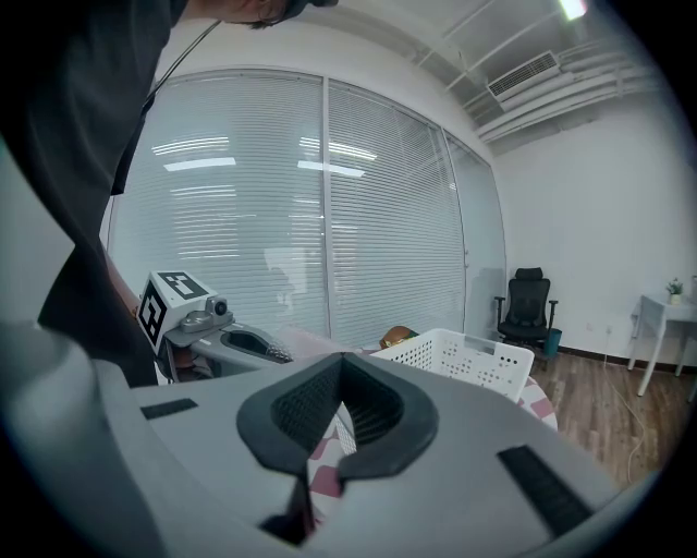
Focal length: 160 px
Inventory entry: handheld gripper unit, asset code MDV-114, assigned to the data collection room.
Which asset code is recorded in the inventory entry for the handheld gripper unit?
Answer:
The recorded asset code is MDV-114.
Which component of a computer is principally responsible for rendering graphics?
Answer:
The graphics processing unit (GPU)
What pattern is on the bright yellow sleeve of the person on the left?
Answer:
The person's clothing is dark, not bright yellow.
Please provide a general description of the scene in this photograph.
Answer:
The photograph shows an indoor room seen through a wide-angle lens, with a grey gripper in the foreground and a person in dark clothing on the left. A perforated plastic container rests on a table beyond the gripper, in front of a glass partition with horizontal blinds. A chair and a desk with a small plant stand on a wood-look floor to the right.
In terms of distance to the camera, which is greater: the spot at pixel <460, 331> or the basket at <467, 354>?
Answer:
The spot at pixel <460, 331>
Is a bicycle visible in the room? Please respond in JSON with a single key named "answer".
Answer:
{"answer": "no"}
